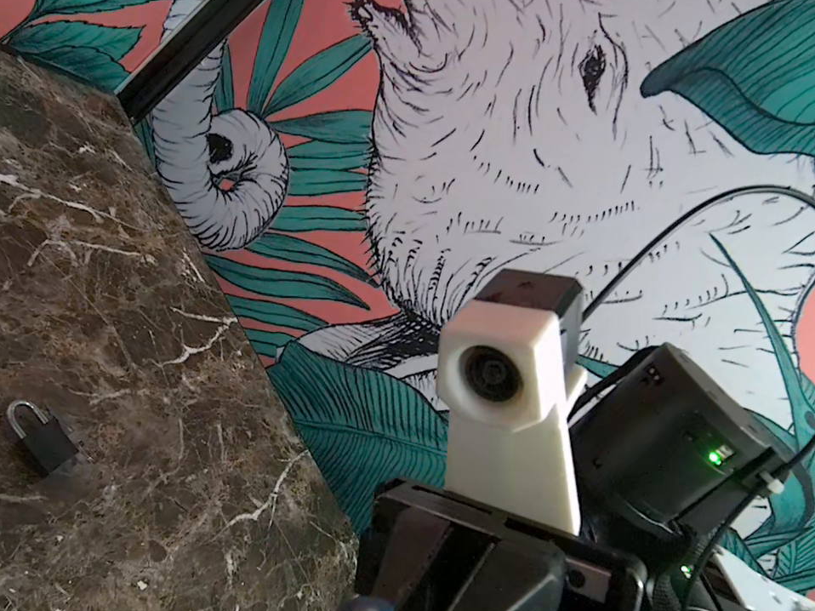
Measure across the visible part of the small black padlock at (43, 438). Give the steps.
Actual size ≈ 5.5 cm
Edge pixels: (17, 400), (62, 465)
Size in pixels = sqrt((62 - 17)^2 + (465 - 400)^2) = 79 px
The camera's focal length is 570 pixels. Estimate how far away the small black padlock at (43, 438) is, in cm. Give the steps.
Depth = focal length * actual size / size in pixels = 570 * 5.5 / 79 = 39.7 cm
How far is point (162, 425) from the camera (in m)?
0.509
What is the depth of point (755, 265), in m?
0.595
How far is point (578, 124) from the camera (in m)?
0.624
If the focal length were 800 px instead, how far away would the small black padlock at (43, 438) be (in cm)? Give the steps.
Depth = focal length * actual size / size in pixels = 800 * 5.5 / 79 = 55.7 cm
